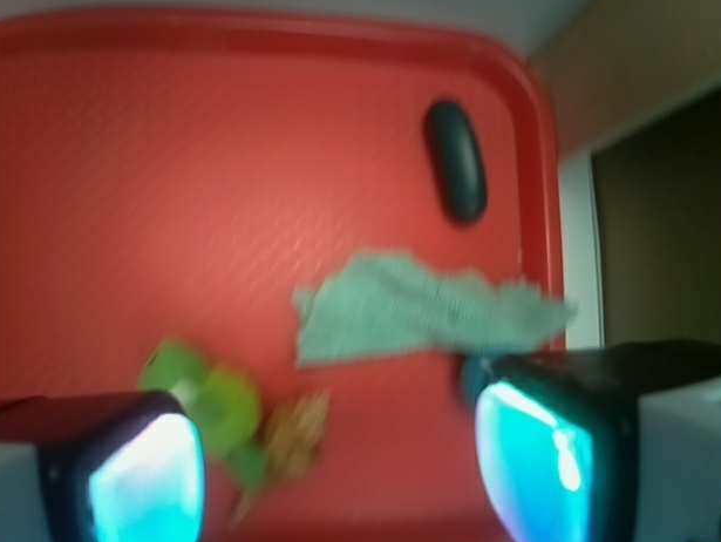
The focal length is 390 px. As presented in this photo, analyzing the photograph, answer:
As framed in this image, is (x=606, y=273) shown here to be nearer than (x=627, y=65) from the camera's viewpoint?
No

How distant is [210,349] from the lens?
20.4 centimetres

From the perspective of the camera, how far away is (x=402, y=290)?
20.0 cm

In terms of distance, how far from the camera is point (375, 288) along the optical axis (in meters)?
0.20

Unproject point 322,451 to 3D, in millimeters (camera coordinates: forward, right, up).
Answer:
(208, -20, -99)

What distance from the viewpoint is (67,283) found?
0.638ft

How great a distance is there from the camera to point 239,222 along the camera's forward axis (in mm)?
215

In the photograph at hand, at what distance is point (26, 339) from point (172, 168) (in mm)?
122

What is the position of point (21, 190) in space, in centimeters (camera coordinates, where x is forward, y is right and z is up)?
(19.5, -18.9, 4.5)

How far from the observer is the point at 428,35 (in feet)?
0.77

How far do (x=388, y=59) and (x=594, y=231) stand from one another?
0.576 feet

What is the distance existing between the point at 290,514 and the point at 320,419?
62 mm

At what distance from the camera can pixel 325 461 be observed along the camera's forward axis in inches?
8.16

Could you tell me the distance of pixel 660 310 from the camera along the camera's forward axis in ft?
0.71

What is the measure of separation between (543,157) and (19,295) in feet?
1.03

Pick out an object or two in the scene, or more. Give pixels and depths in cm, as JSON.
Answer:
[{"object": "plastic pickle", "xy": [455, 158], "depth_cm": 22.3}]
